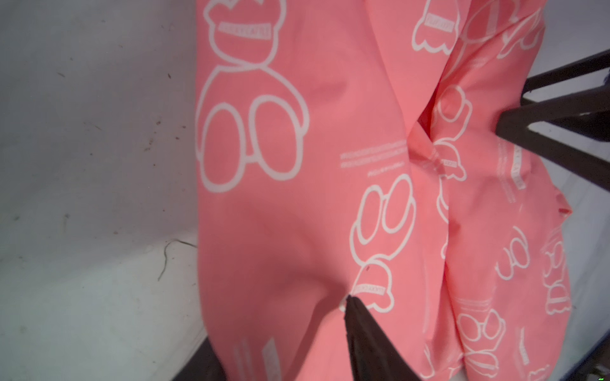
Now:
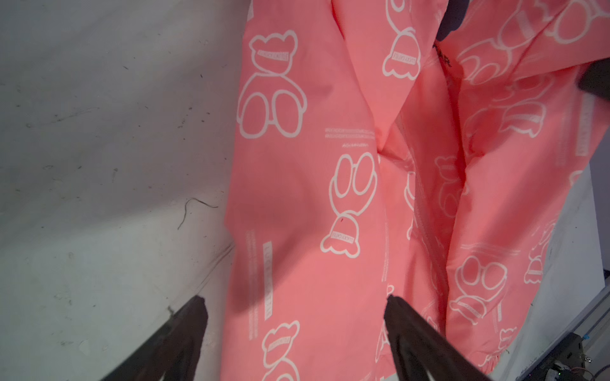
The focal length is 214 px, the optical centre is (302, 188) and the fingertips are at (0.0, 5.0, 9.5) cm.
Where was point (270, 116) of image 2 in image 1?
[249, 148]
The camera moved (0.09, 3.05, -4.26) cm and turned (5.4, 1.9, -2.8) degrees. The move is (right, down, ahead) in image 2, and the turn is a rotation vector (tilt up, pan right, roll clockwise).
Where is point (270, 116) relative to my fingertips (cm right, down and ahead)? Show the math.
Match in image 1: (249, 148)
Lens distortion: small
With the camera's turn undone = (249, 148) rotated by (-5.4, -1.9, 2.8) degrees = (244, 166)
Disparity in y = 166 − 116 = 50 px
Pixels from centre = 166 − 188 = -22 px
Depth = (focal length × move down − pixels from centre × move ahead) / disparity = (214 × 3.05 − (-22) × (-4.26)) / 50 = (652.7 − 93.72) / 50 = 558.98 / 50 = 11.2 cm
Right of the camera ≈ -1.7 cm
Down from the camera ≈ -3.5 cm
From the fingertips = (right, down, depth) − fingertips = (-1.7, -3.5, 11.2) − (0.0, 5.0, 9.5) = (-1.7, -8.5, 1.7) cm
Would closing now pinch that exact spot? no
